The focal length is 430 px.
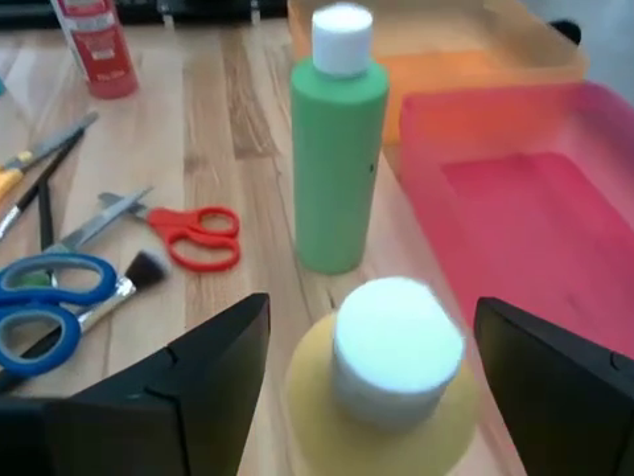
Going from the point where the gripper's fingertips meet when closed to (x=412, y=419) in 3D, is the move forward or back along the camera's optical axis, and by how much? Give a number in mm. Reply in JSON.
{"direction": "back", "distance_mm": 22}

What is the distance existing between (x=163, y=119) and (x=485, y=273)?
1.086 feet

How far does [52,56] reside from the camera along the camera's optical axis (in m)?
0.492

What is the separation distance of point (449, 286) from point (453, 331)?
0.690 ft

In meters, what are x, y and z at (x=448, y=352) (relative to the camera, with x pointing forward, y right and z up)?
(0.082, 0.026, -0.022)

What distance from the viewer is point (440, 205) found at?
0.910ft

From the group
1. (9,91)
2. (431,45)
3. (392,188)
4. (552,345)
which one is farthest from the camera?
(431,45)

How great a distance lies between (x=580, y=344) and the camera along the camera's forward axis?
72 millimetres

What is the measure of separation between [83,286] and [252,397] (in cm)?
23.5

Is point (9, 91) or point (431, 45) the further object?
point (431, 45)

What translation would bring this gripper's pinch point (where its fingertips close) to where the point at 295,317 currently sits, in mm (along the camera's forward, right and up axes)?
(168, -29, -32)

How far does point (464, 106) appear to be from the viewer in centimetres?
34.5

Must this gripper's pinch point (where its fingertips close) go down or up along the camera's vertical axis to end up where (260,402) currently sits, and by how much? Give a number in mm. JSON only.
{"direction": "down", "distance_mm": 73}

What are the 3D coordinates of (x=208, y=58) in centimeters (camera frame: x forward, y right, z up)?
(49.6, -12.4, 20.5)

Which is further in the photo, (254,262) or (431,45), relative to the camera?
(431,45)

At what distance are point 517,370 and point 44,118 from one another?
46.3cm

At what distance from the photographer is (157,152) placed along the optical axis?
382 millimetres

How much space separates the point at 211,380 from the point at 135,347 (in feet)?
0.710

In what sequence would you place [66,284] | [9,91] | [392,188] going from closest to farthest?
[66,284] → [392,188] → [9,91]

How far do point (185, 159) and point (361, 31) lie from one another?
0.774 feet

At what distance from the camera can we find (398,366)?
0.080 metres

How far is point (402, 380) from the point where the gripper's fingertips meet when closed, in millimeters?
31

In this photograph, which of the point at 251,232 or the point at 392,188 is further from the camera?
the point at 392,188

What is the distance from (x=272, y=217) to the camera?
33.4 centimetres

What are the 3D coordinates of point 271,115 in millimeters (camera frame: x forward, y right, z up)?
(424, -44, 120)

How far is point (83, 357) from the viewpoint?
0.256 metres

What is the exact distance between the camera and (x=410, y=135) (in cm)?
31.6
